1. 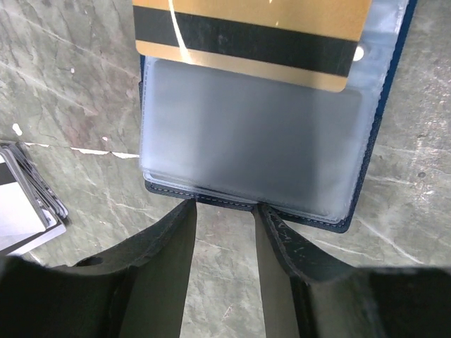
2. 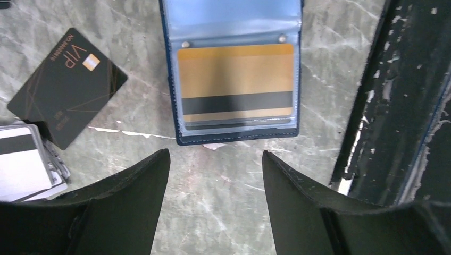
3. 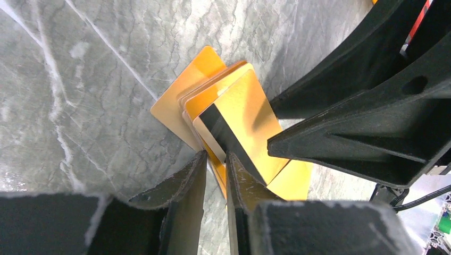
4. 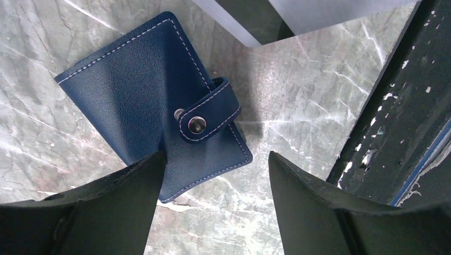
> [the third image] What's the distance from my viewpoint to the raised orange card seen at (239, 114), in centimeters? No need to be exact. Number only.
15
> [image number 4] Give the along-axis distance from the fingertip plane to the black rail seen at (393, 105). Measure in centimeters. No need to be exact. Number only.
4
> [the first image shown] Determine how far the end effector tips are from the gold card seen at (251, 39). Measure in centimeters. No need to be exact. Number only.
8
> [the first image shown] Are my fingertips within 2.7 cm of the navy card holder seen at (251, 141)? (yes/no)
no
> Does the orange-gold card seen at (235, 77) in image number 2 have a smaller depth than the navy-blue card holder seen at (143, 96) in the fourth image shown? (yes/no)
no
